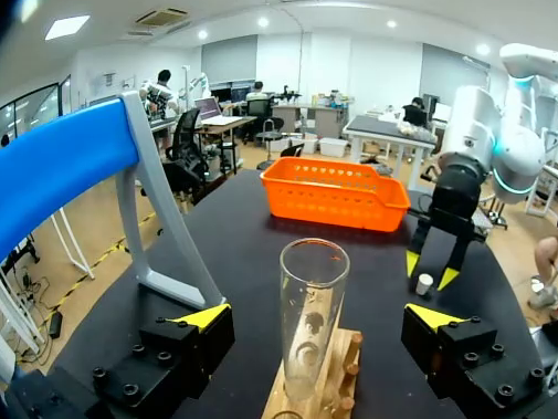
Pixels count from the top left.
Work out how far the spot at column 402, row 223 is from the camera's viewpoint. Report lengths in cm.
46 cm.
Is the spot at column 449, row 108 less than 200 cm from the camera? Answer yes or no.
No.
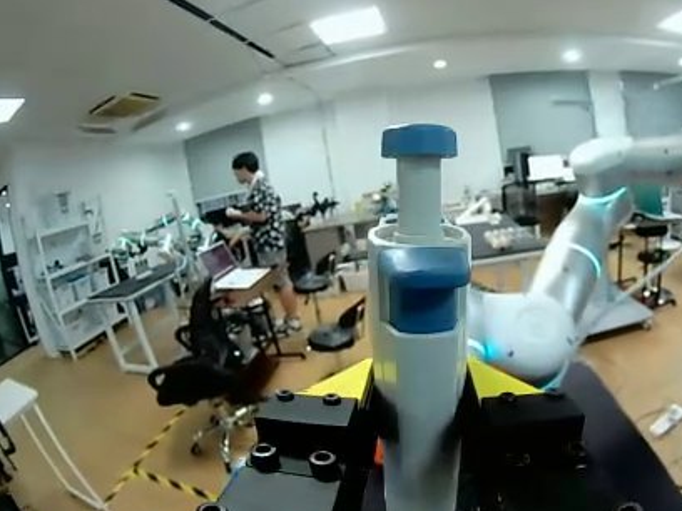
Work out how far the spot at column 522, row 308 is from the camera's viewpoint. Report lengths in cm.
34 cm.
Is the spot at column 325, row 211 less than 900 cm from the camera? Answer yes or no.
Yes.
